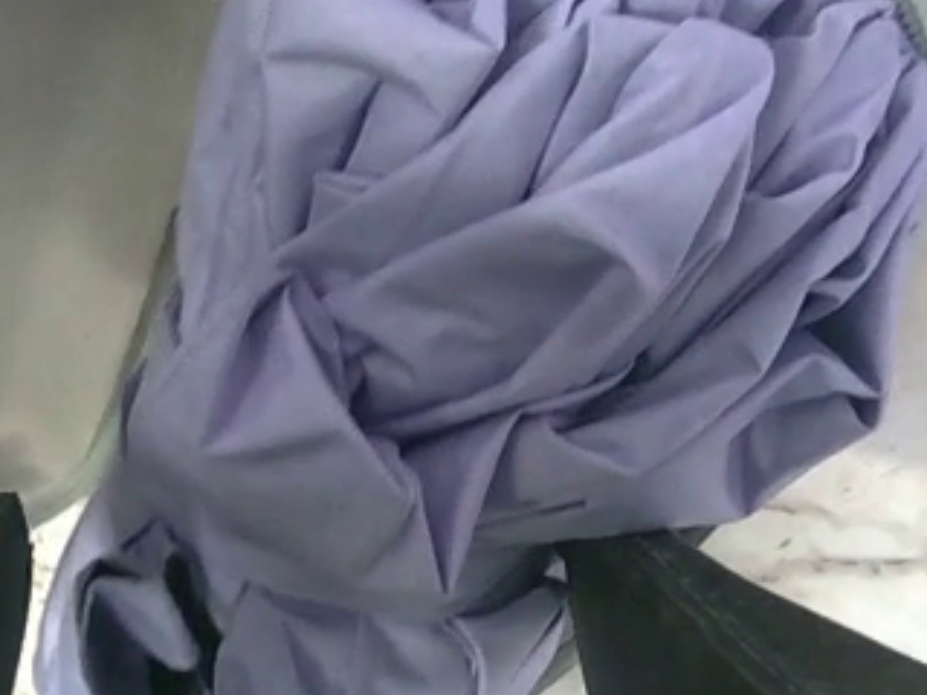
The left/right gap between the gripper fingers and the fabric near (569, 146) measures 2.5 centimeters to the right.
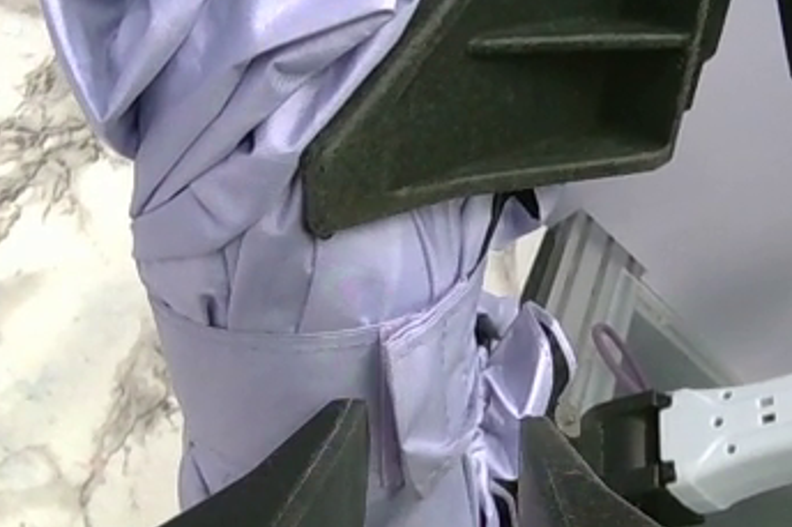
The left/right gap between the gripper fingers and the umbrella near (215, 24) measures 2.8 centimeters to the left.
